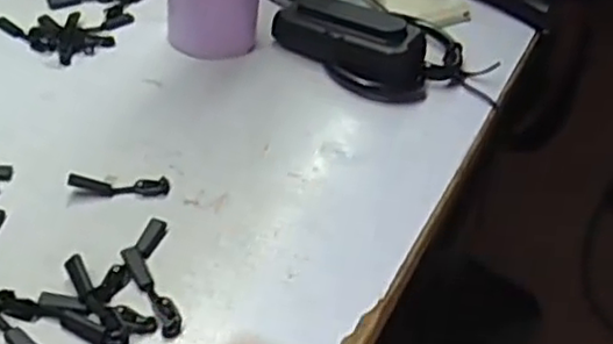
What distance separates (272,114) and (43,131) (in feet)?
0.460

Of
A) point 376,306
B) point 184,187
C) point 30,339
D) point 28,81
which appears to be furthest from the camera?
point 28,81

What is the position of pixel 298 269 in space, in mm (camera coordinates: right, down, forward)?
(-4, 51, 410)

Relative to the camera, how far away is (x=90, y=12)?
56.7 centimetres

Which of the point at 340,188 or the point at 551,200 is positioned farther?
the point at 551,200

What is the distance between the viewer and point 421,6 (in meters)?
0.616

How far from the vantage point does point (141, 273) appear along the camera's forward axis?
0.390 meters

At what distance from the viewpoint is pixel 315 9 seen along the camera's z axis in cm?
54.2

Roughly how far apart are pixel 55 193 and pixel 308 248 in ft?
0.465

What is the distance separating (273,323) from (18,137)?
0.647 feet

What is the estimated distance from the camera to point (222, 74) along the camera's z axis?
0.532 metres

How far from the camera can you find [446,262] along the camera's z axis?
70.5 centimetres

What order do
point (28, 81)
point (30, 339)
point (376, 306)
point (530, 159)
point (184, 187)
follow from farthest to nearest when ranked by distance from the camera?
point (530, 159) > point (28, 81) > point (184, 187) > point (376, 306) > point (30, 339)

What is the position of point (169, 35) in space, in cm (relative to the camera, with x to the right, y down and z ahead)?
(-9.9, -9.9, 55.8)

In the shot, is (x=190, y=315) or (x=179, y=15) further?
(x=179, y=15)

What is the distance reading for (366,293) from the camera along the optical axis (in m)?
0.404

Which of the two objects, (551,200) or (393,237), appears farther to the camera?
(551,200)

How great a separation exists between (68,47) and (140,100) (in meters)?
0.074

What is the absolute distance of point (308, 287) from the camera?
402mm

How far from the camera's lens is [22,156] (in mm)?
449

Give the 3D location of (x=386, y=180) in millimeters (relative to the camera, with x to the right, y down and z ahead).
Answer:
(49, 5, 471)

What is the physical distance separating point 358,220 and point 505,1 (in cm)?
28.9

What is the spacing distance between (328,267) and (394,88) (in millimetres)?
163
